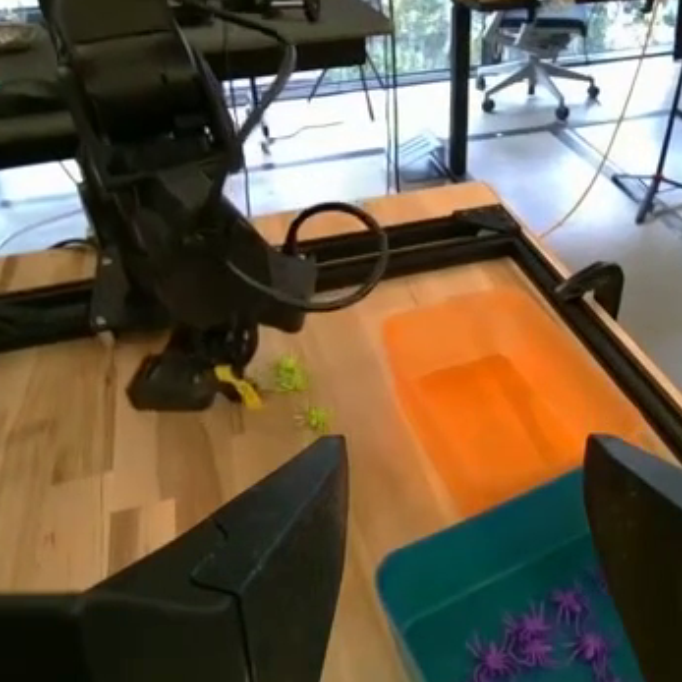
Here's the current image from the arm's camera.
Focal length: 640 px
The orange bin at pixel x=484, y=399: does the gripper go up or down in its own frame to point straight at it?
In the gripper's frame, the vertical direction toward the orange bin at pixel x=484, y=399 is down.
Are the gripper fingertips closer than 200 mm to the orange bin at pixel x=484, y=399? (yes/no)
no
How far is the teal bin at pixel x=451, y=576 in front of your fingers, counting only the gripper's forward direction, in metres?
The gripper's remaining advance to be level with the teal bin at pixel x=451, y=576 is 0.21 m.
